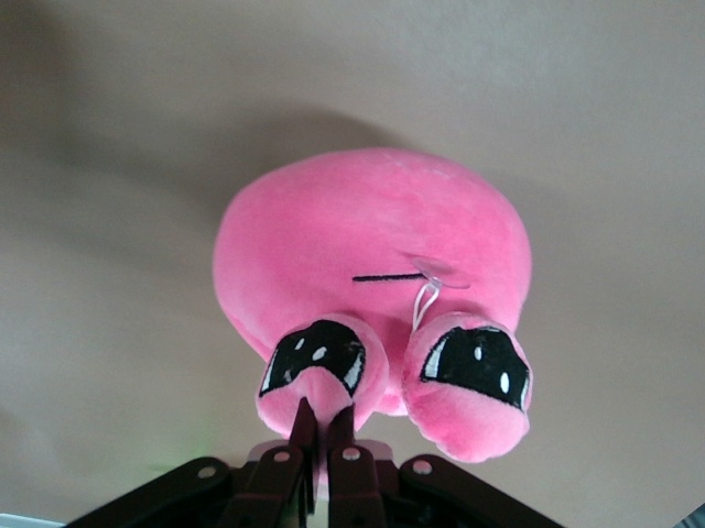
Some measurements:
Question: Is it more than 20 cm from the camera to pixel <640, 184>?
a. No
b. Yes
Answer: b

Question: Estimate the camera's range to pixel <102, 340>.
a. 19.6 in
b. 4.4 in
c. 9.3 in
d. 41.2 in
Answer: a

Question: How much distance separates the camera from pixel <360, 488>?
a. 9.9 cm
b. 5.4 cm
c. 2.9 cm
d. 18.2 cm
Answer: a

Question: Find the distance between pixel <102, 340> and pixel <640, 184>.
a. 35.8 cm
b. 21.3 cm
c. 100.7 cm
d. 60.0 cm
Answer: d

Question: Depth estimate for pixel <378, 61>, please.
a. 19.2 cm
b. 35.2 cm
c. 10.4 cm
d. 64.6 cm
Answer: b

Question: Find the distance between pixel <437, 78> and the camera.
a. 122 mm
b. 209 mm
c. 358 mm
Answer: c

